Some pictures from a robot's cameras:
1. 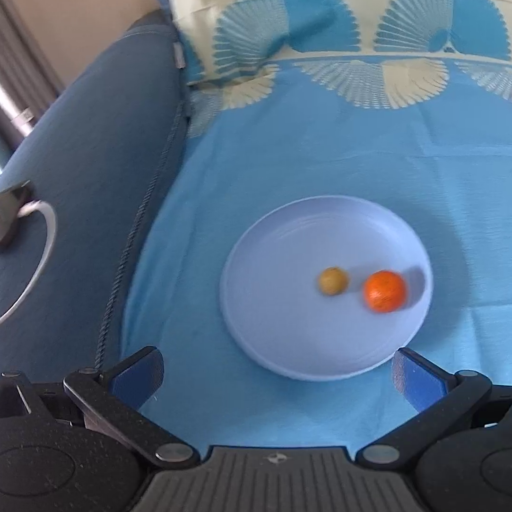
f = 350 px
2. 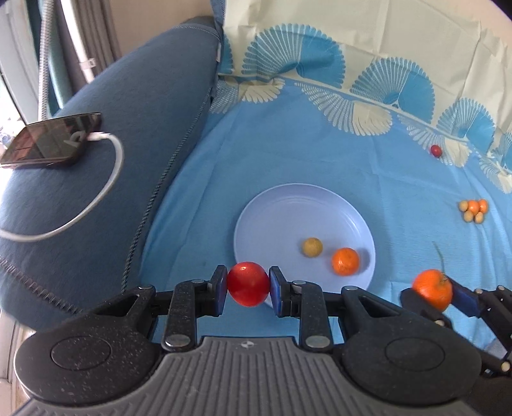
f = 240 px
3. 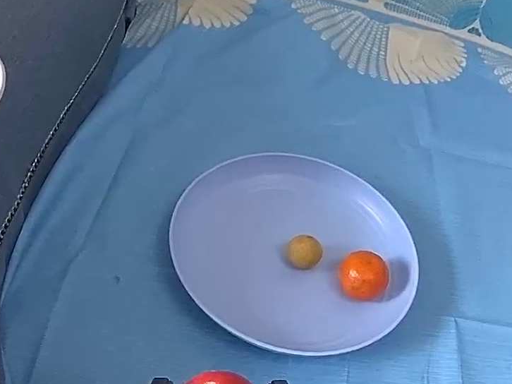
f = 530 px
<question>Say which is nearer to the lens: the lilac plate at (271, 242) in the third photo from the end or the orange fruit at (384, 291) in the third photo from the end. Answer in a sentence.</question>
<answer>The closer one is the orange fruit.</answer>
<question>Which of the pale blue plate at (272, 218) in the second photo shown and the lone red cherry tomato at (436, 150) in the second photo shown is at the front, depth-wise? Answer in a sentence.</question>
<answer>It looks like the pale blue plate is nearer.</answer>
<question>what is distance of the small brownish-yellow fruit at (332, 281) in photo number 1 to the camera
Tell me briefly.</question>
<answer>Looks like 32.7 cm.</answer>
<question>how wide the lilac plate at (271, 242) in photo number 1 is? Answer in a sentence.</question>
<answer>My estimate is 20.2 cm.</answer>
